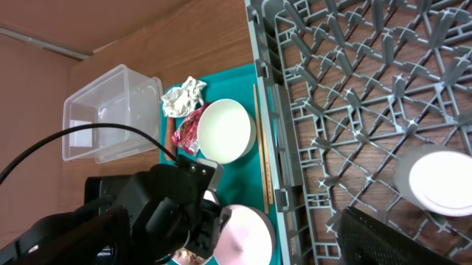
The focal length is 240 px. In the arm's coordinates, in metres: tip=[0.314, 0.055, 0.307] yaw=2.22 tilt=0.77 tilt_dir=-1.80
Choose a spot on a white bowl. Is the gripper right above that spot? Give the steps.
White bowl: at (226, 125)
Spot straight below the gripper: (345, 179)
Gap right in the picture ≈ -0.190 m
Gap up in the picture ≈ 0.092 m
Picture right, in the arm's axes = (cos(yaw), sin(yaw)) = (cos(2.22), sin(2.22)) = (-0.605, 0.797)
Picture up, in the arm's axes = (-sin(yaw), cos(yaw)) = (-0.797, -0.605)
Move = gap right × picture right + gap up × picture up = -0.190 × (-0.605, 0.797) + 0.092 × (-0.797, -0.605) = (0.042, -0.207) m
New position = tip + move = (0.314, 0.055) + (0.042, -0.207) = (0.356, -0.152) m
Distance to move = √(0.042² + (-0.207)²) = 0.211 m
Lined up (within 0.02 m)? 0.211 ≥ 0.02, so no
